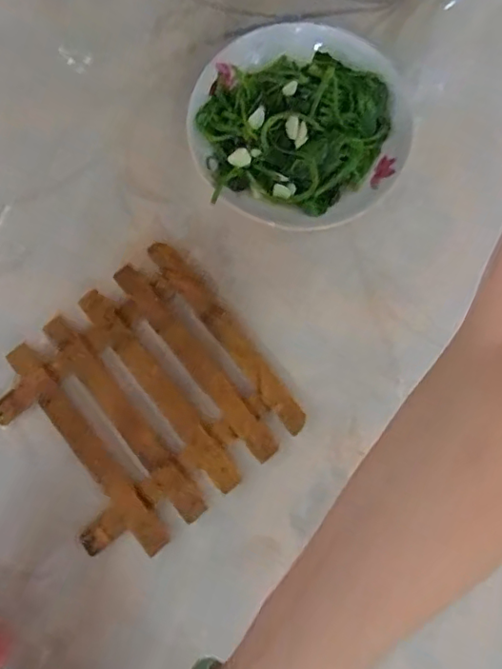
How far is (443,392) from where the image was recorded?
261mm

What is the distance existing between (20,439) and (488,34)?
50.9cm

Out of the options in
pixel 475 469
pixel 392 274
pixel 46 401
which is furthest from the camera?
pixel 392 274

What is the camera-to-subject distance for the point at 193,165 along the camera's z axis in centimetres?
42.3

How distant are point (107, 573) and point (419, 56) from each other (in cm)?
47.4

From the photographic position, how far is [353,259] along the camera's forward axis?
434 mm

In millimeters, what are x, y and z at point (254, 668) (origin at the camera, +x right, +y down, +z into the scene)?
(1, 155, 268)

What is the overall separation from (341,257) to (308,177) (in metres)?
0.069

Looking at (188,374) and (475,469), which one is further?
(188,374)

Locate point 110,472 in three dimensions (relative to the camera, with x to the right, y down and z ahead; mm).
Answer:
(-100, 97, 391)

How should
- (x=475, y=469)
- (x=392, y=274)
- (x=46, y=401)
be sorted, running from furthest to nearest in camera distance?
(x=392, y=274) > (x=46, y=401) > (x=475, y=469)

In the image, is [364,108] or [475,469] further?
[364,108]

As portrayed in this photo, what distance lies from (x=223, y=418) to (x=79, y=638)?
0.179 meters

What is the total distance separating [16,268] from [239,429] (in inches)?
8.40

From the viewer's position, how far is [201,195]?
422 mm

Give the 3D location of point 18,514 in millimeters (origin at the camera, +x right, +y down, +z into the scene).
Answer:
(-168, 129, 397)

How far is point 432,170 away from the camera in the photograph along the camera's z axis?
1.461ft

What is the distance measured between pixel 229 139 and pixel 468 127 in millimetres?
203

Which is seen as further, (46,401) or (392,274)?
(392,274)

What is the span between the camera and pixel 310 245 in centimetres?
42.9

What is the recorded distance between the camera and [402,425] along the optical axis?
278mm

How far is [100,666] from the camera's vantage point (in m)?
0.386

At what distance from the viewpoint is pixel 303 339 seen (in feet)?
1.368
